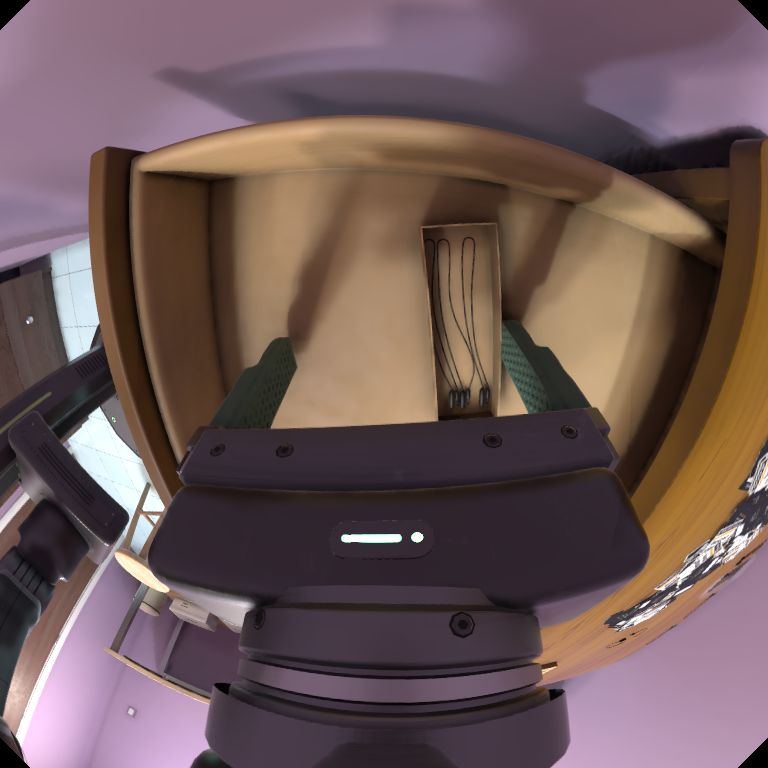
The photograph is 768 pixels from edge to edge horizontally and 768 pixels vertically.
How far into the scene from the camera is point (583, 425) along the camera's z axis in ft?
0.227

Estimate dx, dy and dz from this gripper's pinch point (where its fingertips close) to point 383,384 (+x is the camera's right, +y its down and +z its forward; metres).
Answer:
(-0.006, 0.021, 0.021)

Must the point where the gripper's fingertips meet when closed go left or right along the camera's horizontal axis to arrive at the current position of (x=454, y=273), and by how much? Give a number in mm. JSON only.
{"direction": "right", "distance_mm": 30}

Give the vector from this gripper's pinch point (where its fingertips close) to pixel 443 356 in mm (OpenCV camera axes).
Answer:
(27, 6, 10)

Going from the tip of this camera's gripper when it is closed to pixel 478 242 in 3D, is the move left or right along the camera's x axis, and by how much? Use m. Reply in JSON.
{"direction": "right", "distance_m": 0.042}

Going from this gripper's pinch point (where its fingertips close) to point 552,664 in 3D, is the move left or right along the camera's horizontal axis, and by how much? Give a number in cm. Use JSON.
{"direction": "right", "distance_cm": 20.5}

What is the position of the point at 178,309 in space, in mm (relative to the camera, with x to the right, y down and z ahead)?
(-104, -38, 132)

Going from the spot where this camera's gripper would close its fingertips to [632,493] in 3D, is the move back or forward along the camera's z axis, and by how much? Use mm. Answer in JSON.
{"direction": "forward", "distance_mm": 54}

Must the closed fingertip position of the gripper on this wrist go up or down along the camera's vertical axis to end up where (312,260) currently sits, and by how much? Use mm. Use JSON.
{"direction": "up", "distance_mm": 43}

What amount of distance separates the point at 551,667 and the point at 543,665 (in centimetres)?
1.2

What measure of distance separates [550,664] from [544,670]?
0.013m

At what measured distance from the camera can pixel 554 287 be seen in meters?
0.151

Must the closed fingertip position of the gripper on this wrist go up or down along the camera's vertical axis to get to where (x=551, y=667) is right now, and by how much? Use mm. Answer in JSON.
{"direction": "down", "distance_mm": 373}

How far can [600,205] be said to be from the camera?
0.113 m

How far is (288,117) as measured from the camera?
0.515ft

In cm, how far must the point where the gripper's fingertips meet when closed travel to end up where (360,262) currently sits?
4.6

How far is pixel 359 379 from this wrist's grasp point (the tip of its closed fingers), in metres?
0.034

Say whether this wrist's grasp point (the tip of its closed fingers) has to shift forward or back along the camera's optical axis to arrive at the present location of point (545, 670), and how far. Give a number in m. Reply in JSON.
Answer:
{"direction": "forward", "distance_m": 0.080}

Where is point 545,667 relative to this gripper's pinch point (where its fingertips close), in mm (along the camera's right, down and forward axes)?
(194, 372, 76)
